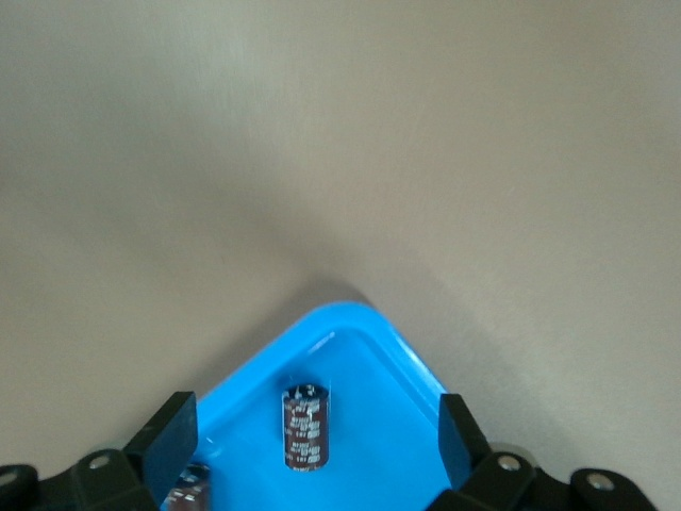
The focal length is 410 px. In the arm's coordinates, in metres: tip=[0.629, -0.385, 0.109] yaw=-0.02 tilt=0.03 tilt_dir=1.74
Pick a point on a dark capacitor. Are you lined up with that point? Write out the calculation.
Dark capacitor: at (304, 425)
Spot straight below the gripper: (329, 345)
Offset right in the image ≈ -0.013 m
Offset up in the image ≈ -0.036 m
Image right, in the arm's axes = (cos(yaw), sin(yaw)) = (cos(-0.02), sin(-0.02)) = (1.000, -0.020)
Image up, in the arm's axes = (-sin(yaw), cos(yaw)) = (0.020, 1.000)
Move = offset right × image right + offset up × image up = -0.013 × (1.000, -0.020) + (-0.036) × (0.020, 1.000) = (-0.014, -0.036) m
Target = tip + move = (0.629, -0.385) + (-0.014, -0.036) = (0.615, -0.421) m
Length of the move = √((-0.014)² + (-0.036)²) = 0.039 m
Lined up (within 0.02 m)? 0.039 ≥ 0.02, so no
